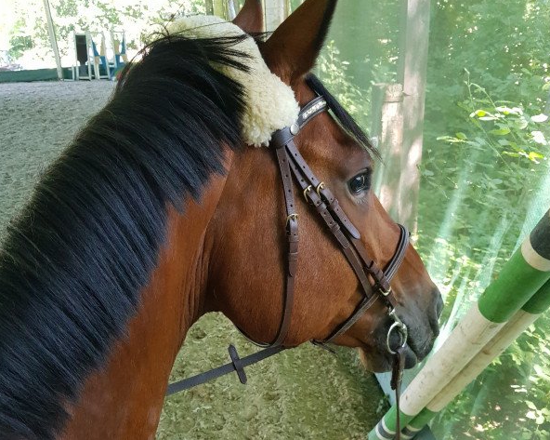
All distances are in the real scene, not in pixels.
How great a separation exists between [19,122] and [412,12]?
28.0 feet

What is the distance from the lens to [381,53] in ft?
9.17

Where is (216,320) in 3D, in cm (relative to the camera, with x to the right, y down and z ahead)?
(-49, 83, 367)

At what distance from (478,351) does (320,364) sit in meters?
1.61

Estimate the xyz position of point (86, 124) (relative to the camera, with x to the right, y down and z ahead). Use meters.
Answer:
(-0.44, -0.22, 1.03)

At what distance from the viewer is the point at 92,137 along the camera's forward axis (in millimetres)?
946

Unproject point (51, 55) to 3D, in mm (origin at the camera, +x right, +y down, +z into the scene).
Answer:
(-8249, -6071, 16338)

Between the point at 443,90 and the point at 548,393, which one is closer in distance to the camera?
the point at 548,393

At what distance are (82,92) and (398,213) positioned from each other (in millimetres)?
11462

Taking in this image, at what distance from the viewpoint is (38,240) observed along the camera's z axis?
0.85 m

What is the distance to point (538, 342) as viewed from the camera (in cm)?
174

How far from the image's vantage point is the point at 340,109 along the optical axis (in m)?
1.16

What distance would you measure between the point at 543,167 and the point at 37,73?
57.1 ft

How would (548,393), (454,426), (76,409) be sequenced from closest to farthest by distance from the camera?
(76,409) → (548,393) → (454,426)

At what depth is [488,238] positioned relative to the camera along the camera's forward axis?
1.98 metres

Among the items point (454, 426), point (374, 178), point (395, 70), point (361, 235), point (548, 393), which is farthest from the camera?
point (374, 178)

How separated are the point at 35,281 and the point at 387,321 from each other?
1.01 meters

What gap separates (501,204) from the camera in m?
1.89

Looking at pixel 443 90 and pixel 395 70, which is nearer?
pixel 443 90

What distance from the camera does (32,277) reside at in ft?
2.69

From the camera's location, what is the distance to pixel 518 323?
1.55 meters

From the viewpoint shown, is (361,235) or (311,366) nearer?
(361,235)

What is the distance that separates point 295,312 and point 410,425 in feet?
4.22
